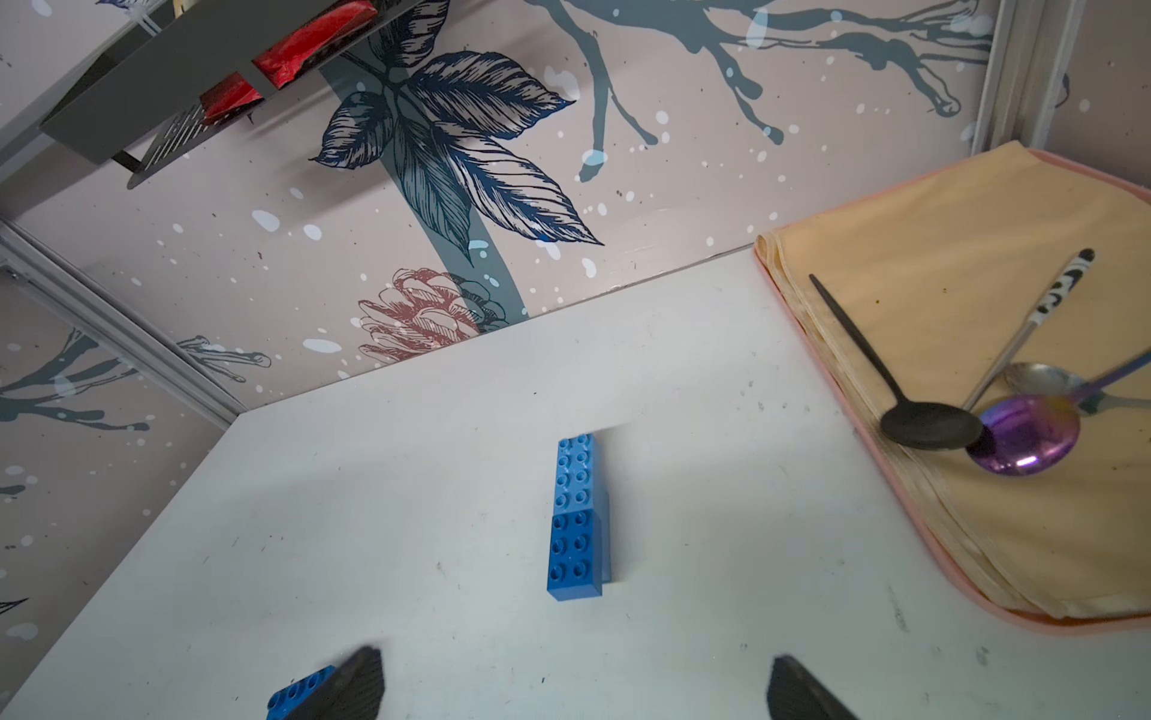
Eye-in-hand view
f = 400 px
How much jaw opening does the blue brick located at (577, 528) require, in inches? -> It measures about 1.3 in.
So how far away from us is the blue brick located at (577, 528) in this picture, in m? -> Close to 0.264 m.
